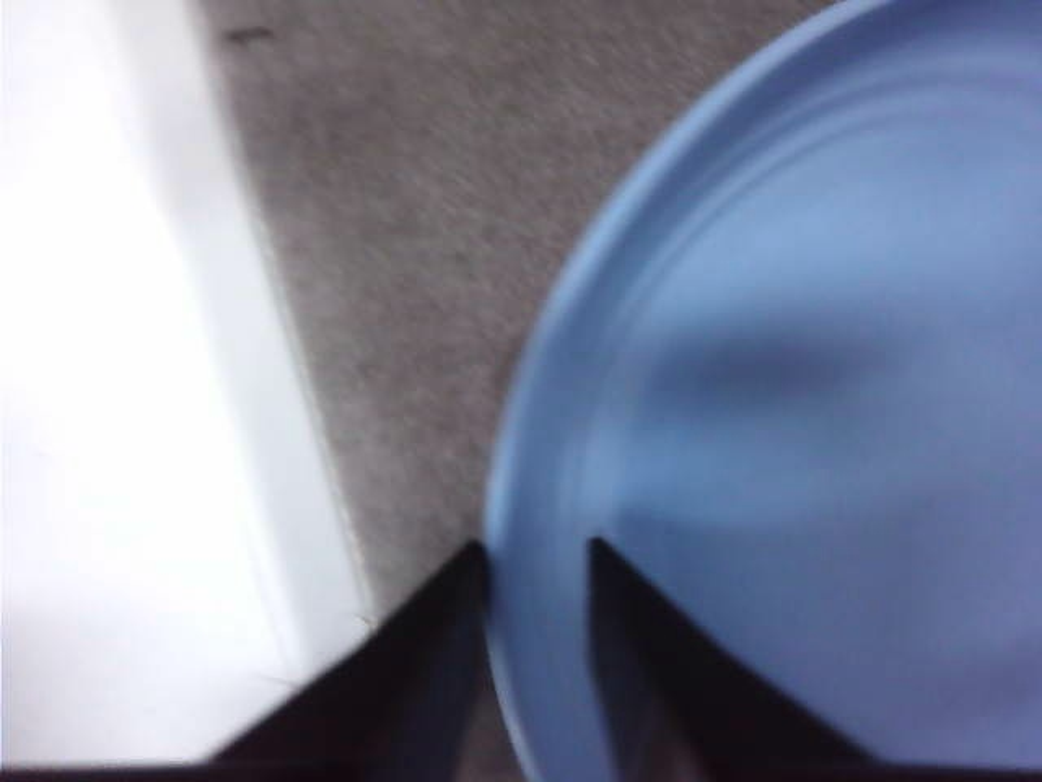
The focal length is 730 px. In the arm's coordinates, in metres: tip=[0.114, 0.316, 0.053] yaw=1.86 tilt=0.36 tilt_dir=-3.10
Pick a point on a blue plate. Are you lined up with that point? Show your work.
Blue plate: at (783, 408)
Where the gripper would land: (539, 564)
Gap right in the picture ≈ 0.046 m
Gap up in the picture ≈ 0.027 m
Picture right, in the arm's axes = (cos(yaw), sin(yaw)) = (cos(1.86), sin(1.86)) = (-0.285, 0.958)
Picture up, in the arm's axes = (-sin(yaw), cos(yaw)) = (-0.958, -0.285)
Move = gap right × picture right + gap up × picture up = 0.046 × (-0.285, 0.958) + 0.027 × (-0.958, -0.285) = (-0.039, 0.036) m
Target = tip + move = (0.114, 0.316) + (-0.039, 0.036) = (0.075, 0.352) m
Length of the move = √((-0.039)² + 0.036²) = 0.053 m
Lined up (within 0.02 m)? 0.053 ≥ 0.02, so no
